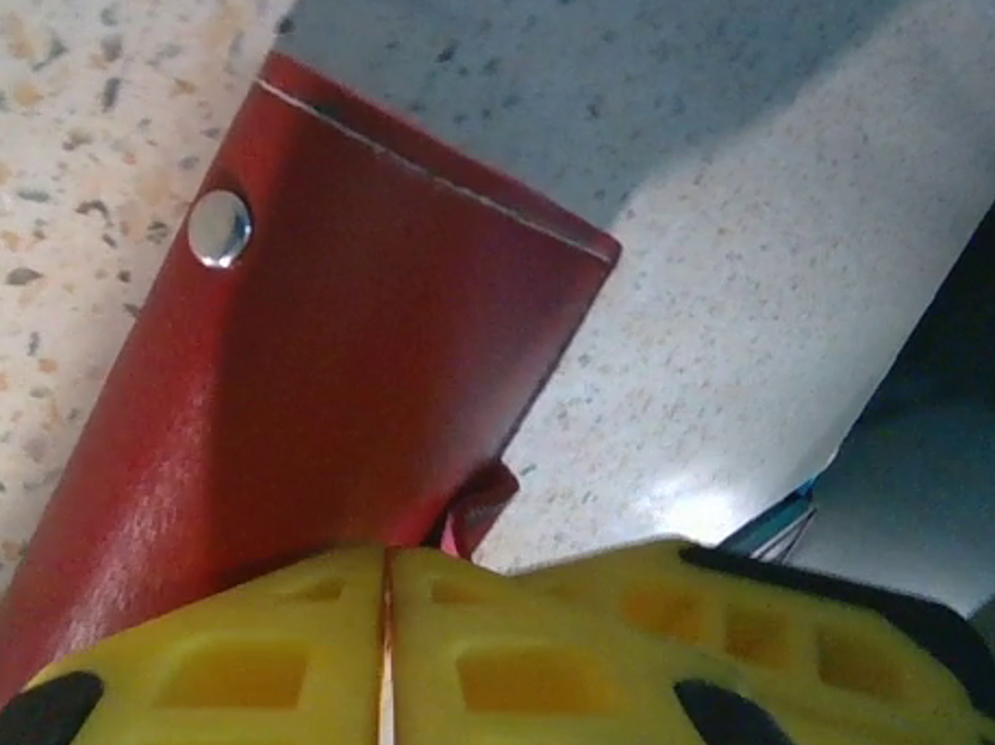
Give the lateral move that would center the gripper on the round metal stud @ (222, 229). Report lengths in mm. About 15 mm left.
